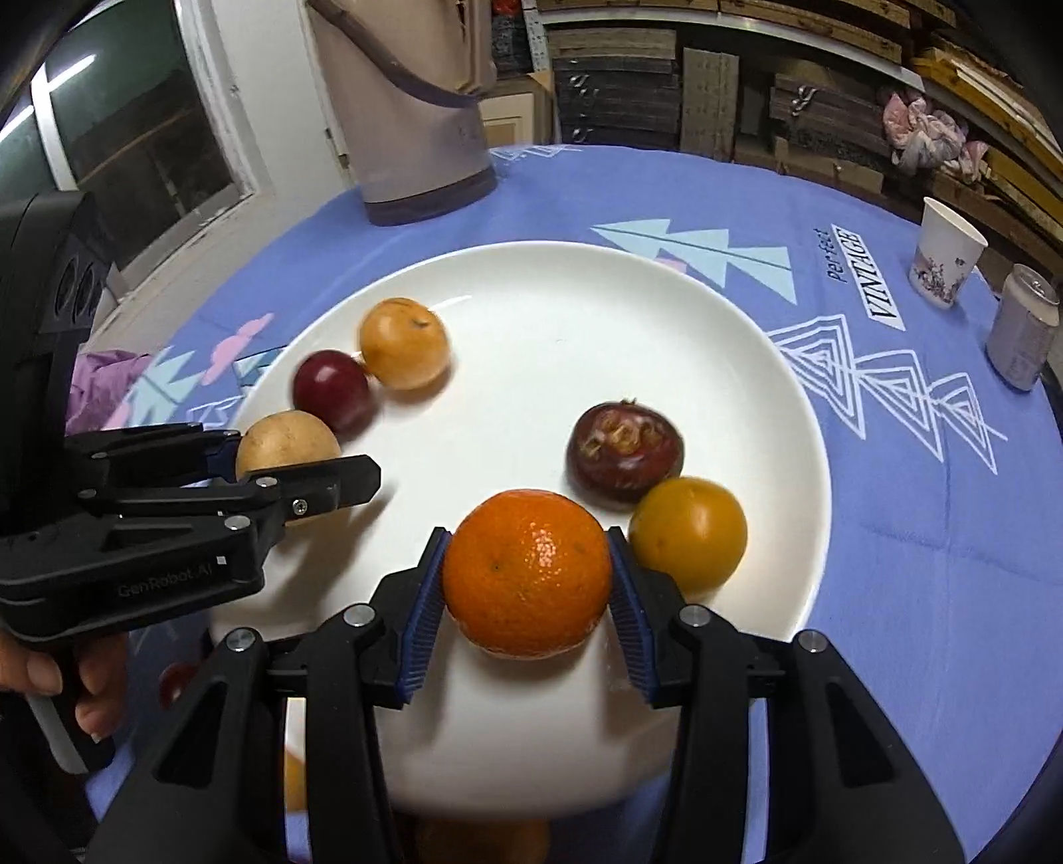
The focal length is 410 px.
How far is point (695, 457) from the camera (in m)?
0.15
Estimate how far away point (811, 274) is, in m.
0.23
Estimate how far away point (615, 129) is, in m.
0.98
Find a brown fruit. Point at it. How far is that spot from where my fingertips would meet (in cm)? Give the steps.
Where the fingertips would meet: pixel (528, 550), depth ≈ 12.9 cm
Brown fruit: pixel (625, 456), depth ≈ 13.2 cm
Ahead = object depth - fingertip depth = 13.2 - 12.9 = 0.3 cm
Right of the fingertips ≈ 3.2 cm
Down from the fingertips ≈ -3.1 cm
Distance = sqrt(ahead^2 + right^2 + down^2) = sqrt(0.3^2 + 3.2^2 + (-3.1)^2) = 4.5 cm
